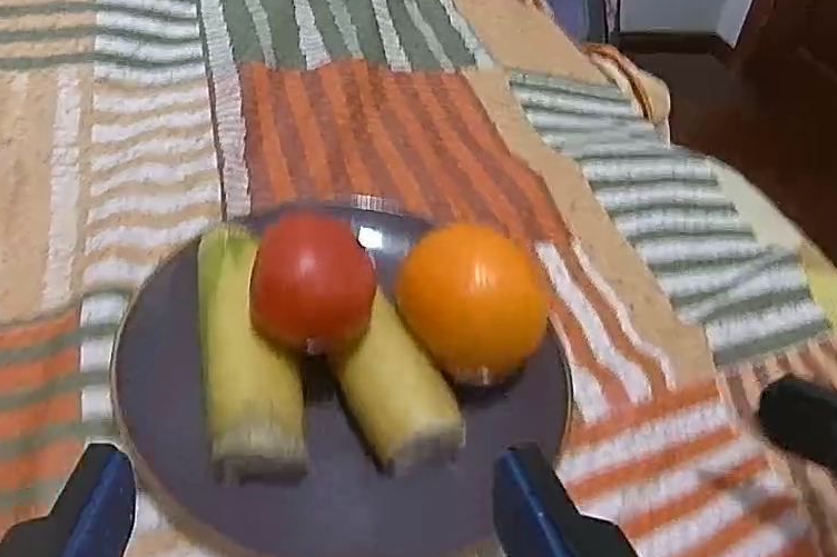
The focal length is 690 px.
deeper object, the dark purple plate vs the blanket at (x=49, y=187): the blanket
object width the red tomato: 5 cm
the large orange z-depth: 26 cm
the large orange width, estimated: 6 cm
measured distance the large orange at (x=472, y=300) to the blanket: 25 cm
